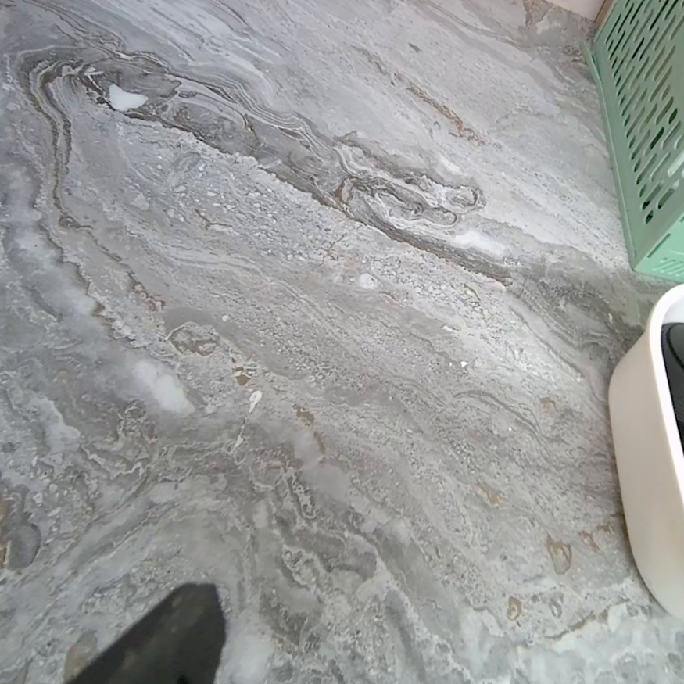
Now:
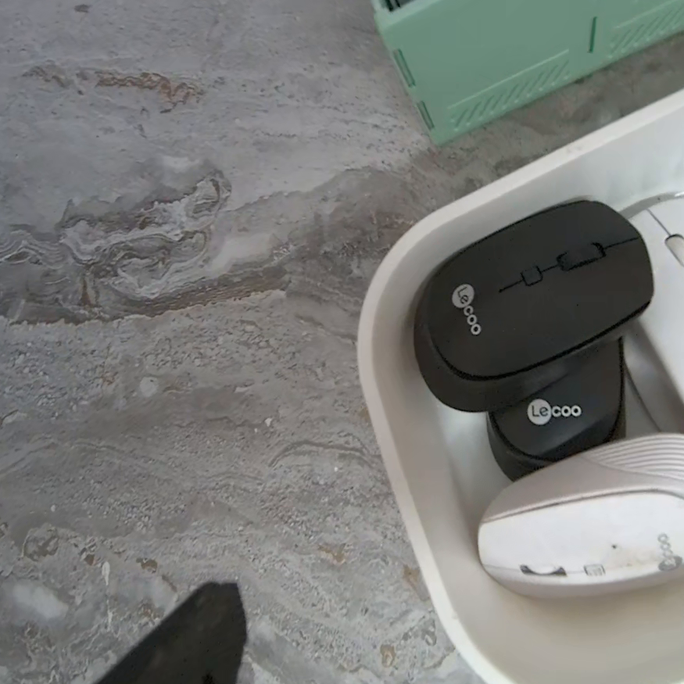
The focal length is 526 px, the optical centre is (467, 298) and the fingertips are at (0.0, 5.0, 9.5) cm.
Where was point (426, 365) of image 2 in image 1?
[669, 370]
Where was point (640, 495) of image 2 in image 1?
out of view
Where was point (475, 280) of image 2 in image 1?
out of view
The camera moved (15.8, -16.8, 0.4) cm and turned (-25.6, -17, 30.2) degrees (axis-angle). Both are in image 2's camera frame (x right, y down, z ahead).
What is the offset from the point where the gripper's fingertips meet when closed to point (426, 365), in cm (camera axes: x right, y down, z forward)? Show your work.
In image 1: (669, 370)
Lens distortion: small
Corrected for the turn = (669, 370) rotated by (25.6, 17, -30.2) degrees = (846, -71)
Shift in y = -71 - 365 = -436 px
Pixels from centre = -71 - 298 = -369 px
Depth = (focal length × move down - pixels from centre × move ahead) / shift = (526 × (-16.8) - (-369) × 0.4) / (-436) = (-8836.8 - (-147.6)) / (-436) = -8689.2 / (-436) = 19.9 cm
Right of the camera = (x - centre x) × depth / focal length = (426 - 467) × 19.9 / 526 = -1.6 cm
Down from the camera = (y - centre y) × depth / focal length = (365 - 298) × 19.9 / 526 = 2.5 cm
From the fingertips = (right, down, depth) - fingertips = (-1.6, 2.5, 19.9) - (0.0, 5.0, 9.5) = (-1.6, -2.5, 10.4) cm
Between the fingers? no
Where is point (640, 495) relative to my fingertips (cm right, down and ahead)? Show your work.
In image 1: out of view, so can't triangulate
Depth by eye ≈ 17.7 cm
Right of the camera ≈ 5.8 cm
Down from the camera ≈ 6.2 cm
From the fingertips = (right, down, depth) - fingertips = (5.8, 6.2, 17.7) - (0.0, 5.0, 9.5) = (5.8, 1.2, 8.2) cm
Between the fingers? no
